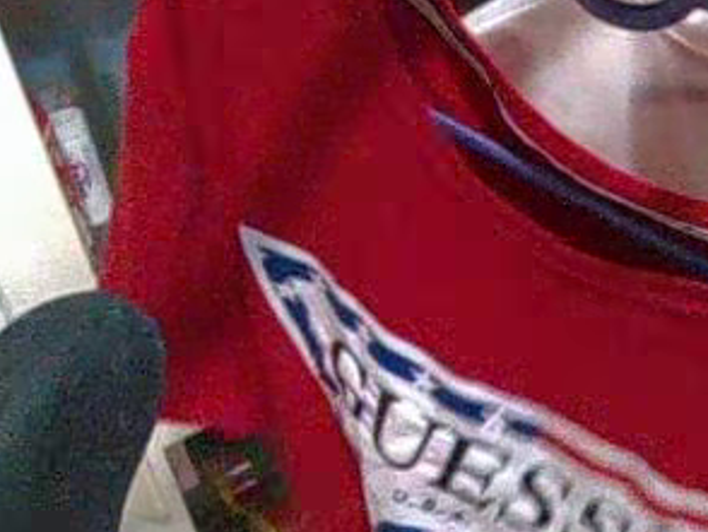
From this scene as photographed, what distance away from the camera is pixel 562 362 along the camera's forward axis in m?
0.326

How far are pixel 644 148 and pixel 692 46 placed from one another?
38mm

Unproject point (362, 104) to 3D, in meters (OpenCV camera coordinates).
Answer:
(0.003, -0.052, 0.320)

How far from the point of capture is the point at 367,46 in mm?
306

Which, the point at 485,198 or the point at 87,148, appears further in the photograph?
the point at 87,148

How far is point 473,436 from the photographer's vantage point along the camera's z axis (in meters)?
0.368

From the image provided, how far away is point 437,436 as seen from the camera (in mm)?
376

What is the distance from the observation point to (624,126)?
33.8 cm

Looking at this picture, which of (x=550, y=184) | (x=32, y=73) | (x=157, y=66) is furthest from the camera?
(x=32, y=73)

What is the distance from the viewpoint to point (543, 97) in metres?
0.340

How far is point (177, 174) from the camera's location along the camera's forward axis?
383 millimetres

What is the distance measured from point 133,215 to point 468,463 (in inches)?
6.49

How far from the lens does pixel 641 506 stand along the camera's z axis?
0.345m

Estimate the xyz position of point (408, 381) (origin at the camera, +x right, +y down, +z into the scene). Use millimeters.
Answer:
(20, 44, 369)

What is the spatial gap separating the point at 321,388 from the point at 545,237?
0.505 feet

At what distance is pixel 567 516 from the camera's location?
1.208ft

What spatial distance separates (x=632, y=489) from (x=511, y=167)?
0.128m

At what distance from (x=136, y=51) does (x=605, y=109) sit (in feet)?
0.556

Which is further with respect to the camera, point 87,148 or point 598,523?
point 87,148

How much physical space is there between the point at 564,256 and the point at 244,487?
602mm

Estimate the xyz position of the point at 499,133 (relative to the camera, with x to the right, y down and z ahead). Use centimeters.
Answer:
(4.4, -4.0, 29.6)

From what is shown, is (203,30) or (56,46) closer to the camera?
(203,30)

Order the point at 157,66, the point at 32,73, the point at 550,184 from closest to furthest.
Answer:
the point at 550,184, the point at 157,66, the point at 32,73
